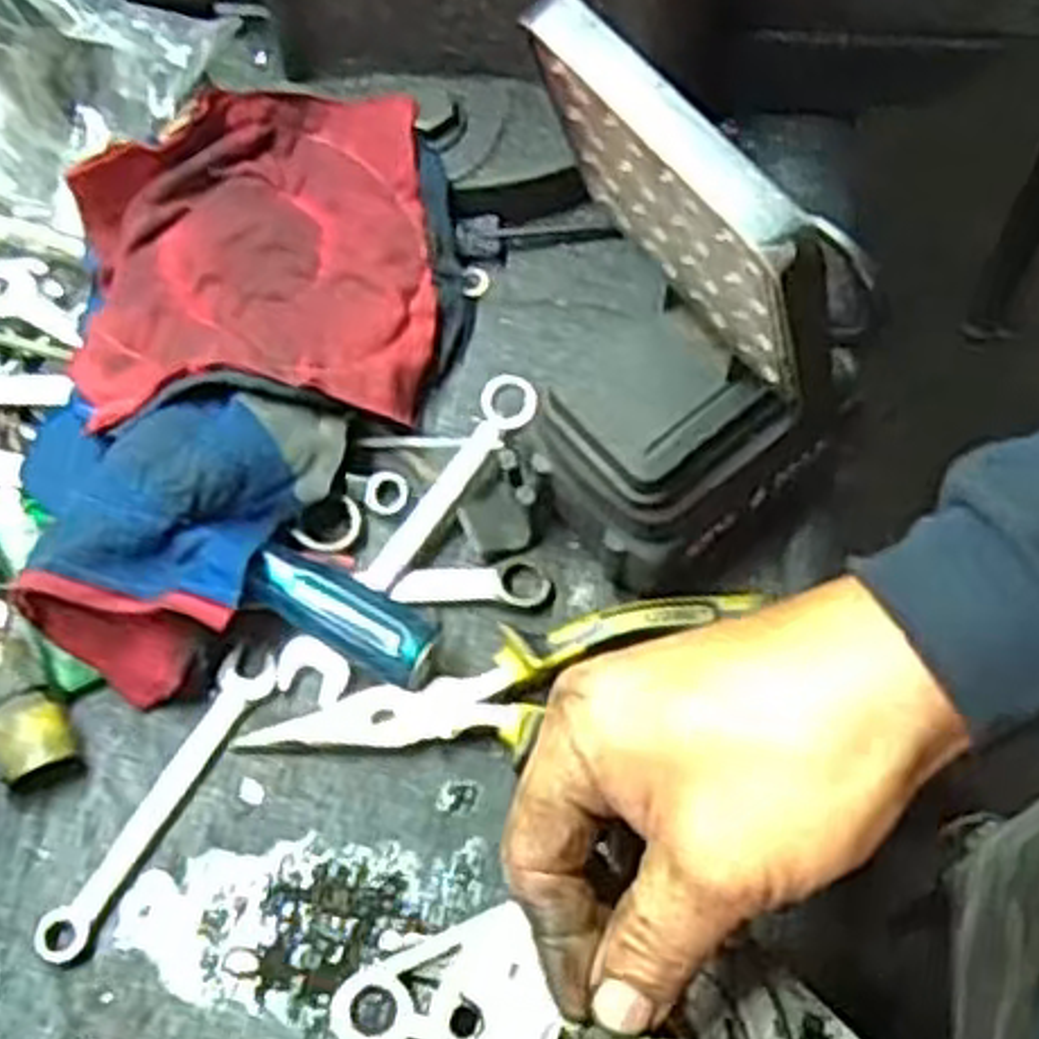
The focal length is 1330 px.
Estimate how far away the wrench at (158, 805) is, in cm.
47.8
